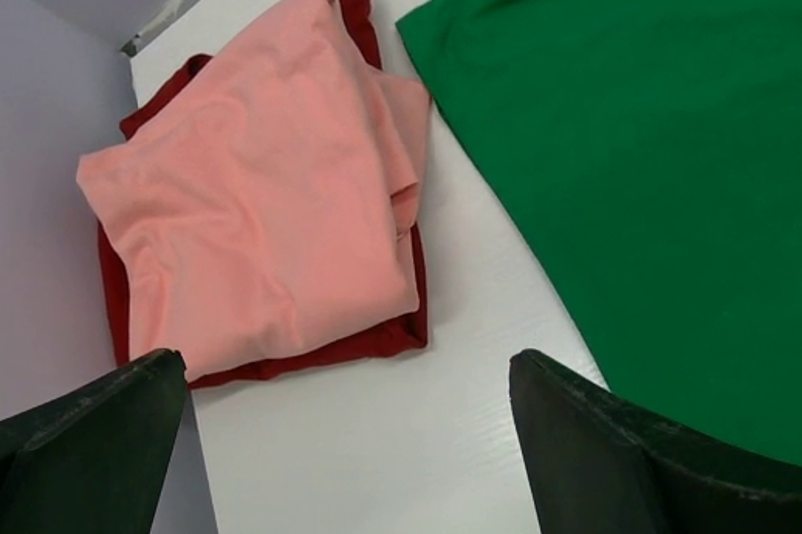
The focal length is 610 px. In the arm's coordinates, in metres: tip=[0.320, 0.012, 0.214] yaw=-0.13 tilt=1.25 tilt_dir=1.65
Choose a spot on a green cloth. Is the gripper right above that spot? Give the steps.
Green cloth: at (644, 79)
Spot straight below the gripper: (555, 417)
Error right in the picture ≈ 0.066 m
Error up in the picture ≈ 0.174 m
Picture right, in the arm's axes = (cos(yaw), sin(yaw)) = (cos(-0.13), sin(-0.13)) = (0.992, -0.130)
Picture up, in the arm's axes = (-sin(yaw), cos(yaw)) = (0.130, 0.992)
Move = error right * picture right + error up * picture up = 0.066 * (0.992, -0.130) + 0.174 * (0.130, 0.992) = (0.088, 0.164) m
Target = tip + move = (0.320, 0.012) + (0.088, 0.164) = (0.408, 0.176) m
Length of the move = sqrt(0.088^2 + 0.164^2) = 0.186 m
Lined up (within 0.02 m)? 0.186 >= 0.02, so no
